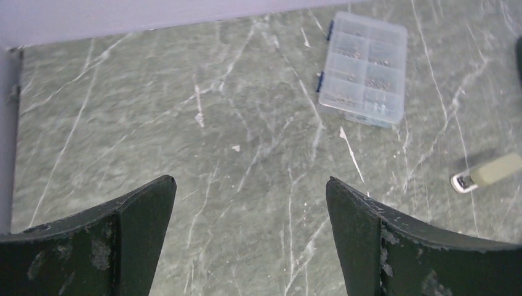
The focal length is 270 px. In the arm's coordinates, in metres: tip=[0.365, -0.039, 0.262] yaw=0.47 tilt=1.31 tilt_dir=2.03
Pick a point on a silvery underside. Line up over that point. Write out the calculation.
Silvery underside: pixel (493, 172)
Going straight down, the gripper lands at: (244, 234)
Gap right in the picture ≈ 0.356 m
Gap up in the picture ≈ 0.086 m
Picture right, in the arm's axes = (cos(yaw), sin(yaw)) = (cos(0.47), sin(0.47)) = (0.892, 0.453)
Picture up, in the arm's axes = (-sin(yaw), cos(yaw)) = (-0.453, 0.892)
Move = gap right * picture right + gap up * picture up = 0.356 * (0.892, 0.453) + 0.086 * (-0.453, 0.892) = (0.279, 0.238) m
Target = tip + move = (0.365, -0.039) + (0.279, 0.238) = (0.644, 0.199) m
Length of the move = sqrt(0.279^2 + 0.238^2) = 0.367 m
Lined up to begin with (within 0.02 m)? 0.367 >= 0.02, so no
